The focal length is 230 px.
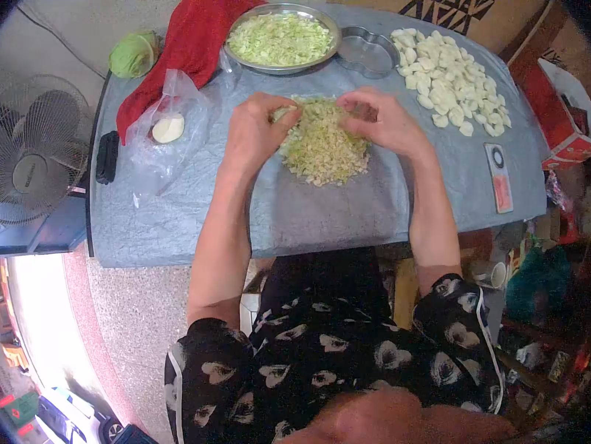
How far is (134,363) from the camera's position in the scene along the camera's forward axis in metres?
1.016

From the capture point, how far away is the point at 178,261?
1.148 feet

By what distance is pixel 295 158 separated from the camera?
338 mm

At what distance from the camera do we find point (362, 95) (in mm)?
277

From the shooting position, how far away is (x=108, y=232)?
1.084ft

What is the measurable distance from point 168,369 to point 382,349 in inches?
11.38

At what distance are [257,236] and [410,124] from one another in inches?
10.91

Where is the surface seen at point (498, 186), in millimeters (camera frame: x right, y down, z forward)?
(462, -80, 355)

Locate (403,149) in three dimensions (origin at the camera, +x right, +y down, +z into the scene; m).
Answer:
(0.146, -0.097, 0.271)

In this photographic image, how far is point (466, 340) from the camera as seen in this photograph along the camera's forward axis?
0.202 metres

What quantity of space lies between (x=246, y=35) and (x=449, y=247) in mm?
486

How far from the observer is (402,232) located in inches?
14.16

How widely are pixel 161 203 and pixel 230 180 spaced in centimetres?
16.6

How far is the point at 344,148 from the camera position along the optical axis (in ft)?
1.082

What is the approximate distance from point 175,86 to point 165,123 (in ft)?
0.467

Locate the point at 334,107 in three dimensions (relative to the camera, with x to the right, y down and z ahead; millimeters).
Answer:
(63, -182, 328)

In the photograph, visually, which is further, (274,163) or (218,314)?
(274,163)

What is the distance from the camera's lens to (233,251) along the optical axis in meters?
0.295

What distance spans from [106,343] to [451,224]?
1.898 metres
